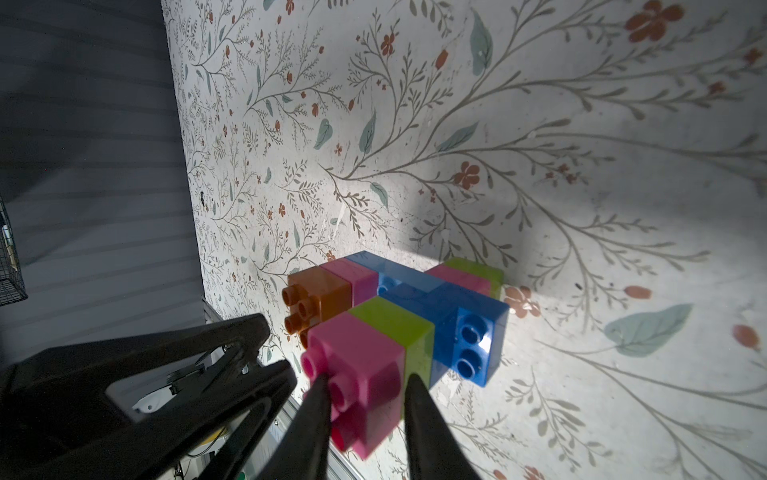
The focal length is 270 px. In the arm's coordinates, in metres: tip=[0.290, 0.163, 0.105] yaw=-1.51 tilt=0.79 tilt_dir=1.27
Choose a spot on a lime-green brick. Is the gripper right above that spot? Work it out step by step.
Lime-green brick: at (394, 322)
Going straight down, the gripper lands at: (374, 388)
Offset right in the image: about -0.004 m
Offset up in the image: about 0.015 m
Image right, in the arm's axes = (cos(yaw), sin(yaw)) = (cos(-1.51), sin(-1.51)) = (0.061, -0.998)
Image up, in the arm's axes = (-sin(yaw), cos(yaw)) = (0.998, 0.061)
Move = offset right * image right + offset up * image up = -0.004 * (0.061, -0.998) + 0.015 * (0.998, 0.061) = (0.015, 0.005) m
New position = tip + move = (0.290, 0.163) + (0.015, 0.005) = (0.305, 0.168) m
Length of the move = sqrt(0.015^2 + 0.005^2) = 0.016 m
Lined up (within 0.02 m)? 0.016 < 0.02, so yes
